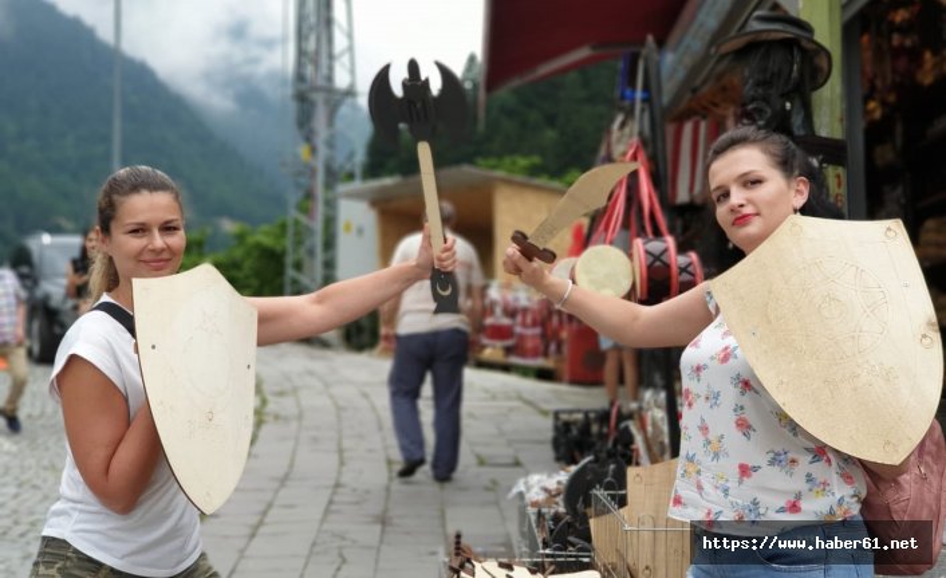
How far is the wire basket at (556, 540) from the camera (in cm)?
328.5
